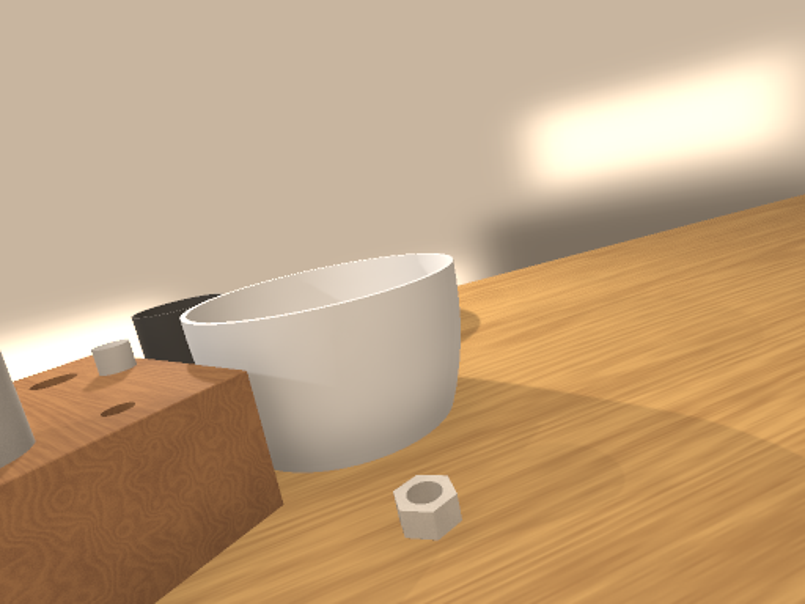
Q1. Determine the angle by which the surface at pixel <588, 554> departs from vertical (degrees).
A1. 90°.

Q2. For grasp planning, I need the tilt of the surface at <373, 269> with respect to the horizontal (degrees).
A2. 89°.

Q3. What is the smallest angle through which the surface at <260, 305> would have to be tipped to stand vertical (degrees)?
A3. 2°.

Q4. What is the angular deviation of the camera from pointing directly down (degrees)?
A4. 78°.

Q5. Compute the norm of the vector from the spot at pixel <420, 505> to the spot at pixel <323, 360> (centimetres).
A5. 8.3 centimeters.

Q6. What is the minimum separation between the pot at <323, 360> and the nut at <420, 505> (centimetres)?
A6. 4.4 centimeters.

